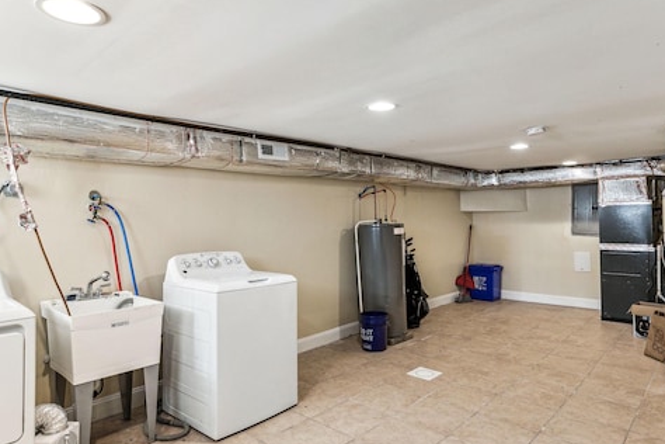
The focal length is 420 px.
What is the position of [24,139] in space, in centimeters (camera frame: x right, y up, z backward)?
(-172, 46, -236)

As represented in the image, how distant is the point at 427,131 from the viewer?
3417mm

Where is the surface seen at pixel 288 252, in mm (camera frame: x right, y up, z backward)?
(-446, -306, -4258)

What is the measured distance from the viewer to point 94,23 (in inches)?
61.1

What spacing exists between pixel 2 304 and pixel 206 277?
128 centimetres

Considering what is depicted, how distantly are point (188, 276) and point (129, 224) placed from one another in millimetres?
601

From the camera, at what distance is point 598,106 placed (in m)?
2.69

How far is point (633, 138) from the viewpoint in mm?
3749

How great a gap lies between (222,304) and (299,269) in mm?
1793

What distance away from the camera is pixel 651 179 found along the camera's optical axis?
5109 millimetres

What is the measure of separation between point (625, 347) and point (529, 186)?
2.51 meters

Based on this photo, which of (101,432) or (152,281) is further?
(152,281)

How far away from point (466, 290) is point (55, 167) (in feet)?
19.2

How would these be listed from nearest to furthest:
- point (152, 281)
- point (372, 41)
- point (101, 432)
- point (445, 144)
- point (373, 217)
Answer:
point (372, 41) → point (101, 432) → point (152, 281) → point (445, 144) → point (373, 217)

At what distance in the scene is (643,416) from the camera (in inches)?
111

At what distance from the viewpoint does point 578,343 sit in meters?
4.48

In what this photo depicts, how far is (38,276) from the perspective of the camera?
272 cm

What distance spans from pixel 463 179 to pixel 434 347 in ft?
8.02

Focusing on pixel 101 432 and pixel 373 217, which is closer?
pixel 101 432

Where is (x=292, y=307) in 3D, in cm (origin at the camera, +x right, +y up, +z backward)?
(-29, -61, -304)

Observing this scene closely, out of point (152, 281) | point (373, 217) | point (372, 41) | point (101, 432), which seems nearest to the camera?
point (372, 41)

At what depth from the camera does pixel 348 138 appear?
3670 millimetres

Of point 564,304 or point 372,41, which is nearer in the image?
point 372,41
